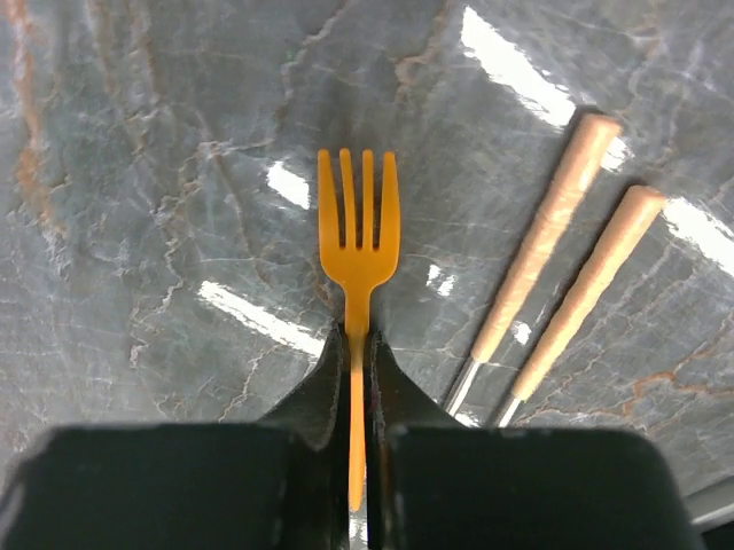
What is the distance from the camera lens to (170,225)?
13.1 cm

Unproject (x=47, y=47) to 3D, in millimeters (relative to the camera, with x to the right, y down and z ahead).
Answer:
(-75, -54, 105)

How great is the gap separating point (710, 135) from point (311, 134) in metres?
0.099

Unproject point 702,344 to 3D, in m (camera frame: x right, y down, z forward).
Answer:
(0.112, 0.023, 0.147)

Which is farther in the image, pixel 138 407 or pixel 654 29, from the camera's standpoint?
pixel 138 407

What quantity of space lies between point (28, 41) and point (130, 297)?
2.96 inches

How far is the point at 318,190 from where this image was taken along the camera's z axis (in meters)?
0.123

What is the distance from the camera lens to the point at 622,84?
10.4cm

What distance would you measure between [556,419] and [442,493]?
0.161 m

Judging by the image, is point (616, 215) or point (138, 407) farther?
point (138, 407)

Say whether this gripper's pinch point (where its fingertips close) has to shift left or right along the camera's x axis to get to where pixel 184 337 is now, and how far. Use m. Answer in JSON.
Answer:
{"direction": "left", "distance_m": 0.061}

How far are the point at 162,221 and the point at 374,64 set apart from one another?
7.5 centimetres

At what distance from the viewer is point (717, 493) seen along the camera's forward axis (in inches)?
7.64

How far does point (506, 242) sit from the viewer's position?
129 millimetres

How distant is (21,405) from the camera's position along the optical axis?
182mm

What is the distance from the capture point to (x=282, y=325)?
151 mm

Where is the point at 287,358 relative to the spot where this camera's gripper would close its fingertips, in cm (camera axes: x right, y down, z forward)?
(-2.6, 0.8, 1.1)

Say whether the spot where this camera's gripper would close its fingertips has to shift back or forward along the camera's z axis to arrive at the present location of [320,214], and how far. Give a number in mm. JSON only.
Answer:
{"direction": "back", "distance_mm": 27}

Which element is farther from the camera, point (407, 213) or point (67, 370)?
point (67, 370)

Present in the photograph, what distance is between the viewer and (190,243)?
0.134 metres

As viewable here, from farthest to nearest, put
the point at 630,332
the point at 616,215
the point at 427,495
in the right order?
the point at 630,332
the point at 616,215
the point at 427,495

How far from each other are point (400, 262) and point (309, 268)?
2.8cm

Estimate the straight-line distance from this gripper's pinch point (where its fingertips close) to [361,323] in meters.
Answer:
0.014

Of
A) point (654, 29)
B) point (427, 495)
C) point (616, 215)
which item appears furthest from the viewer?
point (616, 215)

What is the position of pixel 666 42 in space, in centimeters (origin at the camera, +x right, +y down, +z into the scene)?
(6.7, -5.2, 9.8)

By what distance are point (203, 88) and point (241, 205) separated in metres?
0.032

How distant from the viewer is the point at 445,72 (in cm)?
10.4
